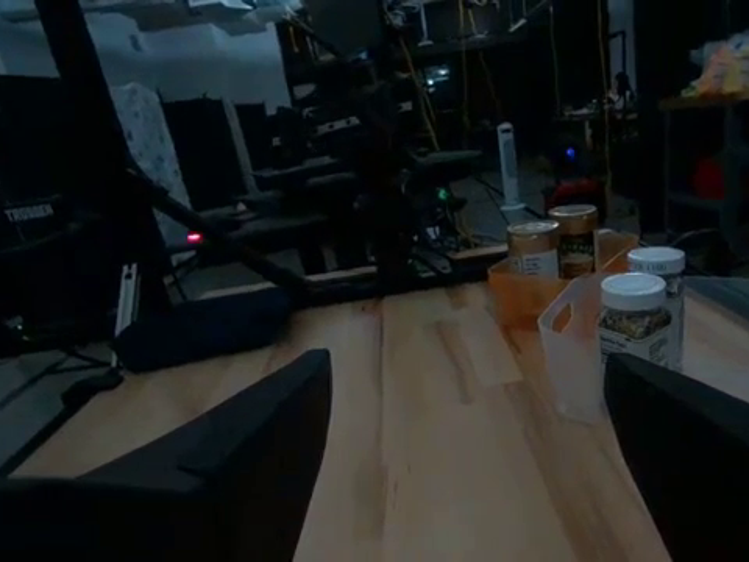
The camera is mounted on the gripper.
Q1. Align with the white-lidded jars seen at (635, 313): left or right?
A1. right

Q2. If I'm looking through this camera, how far away is the white-lidded jars seen at (635, 313)?
A2. 0.354 m

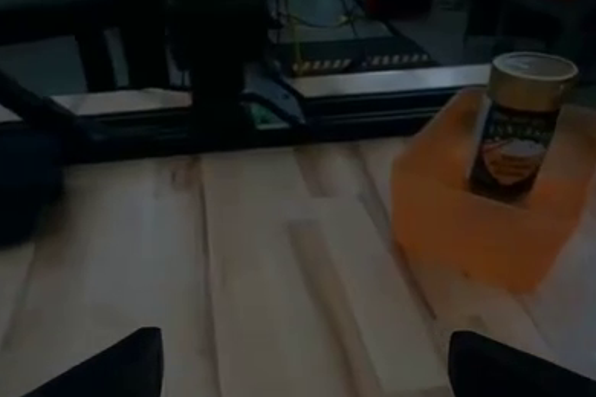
Q3. Align with the tan-topped jar seen at (523, 124): left or right?
A3. right

Q4. If I'm looking through this camera, how far away is the tan-topped jar seen at (523, 124)?
A4. 0.369 m

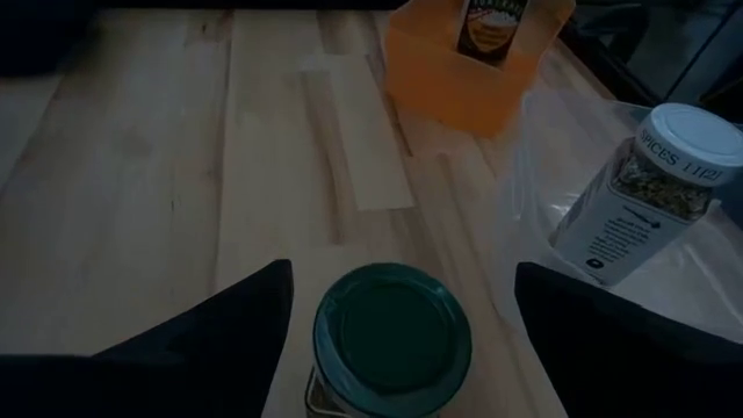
Q5. Align with the orange tray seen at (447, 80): left or right?
A5. right

Q6. If I'm looking through this camera, how far away is the dark-green-lidded jar?
A6. 0.104 m

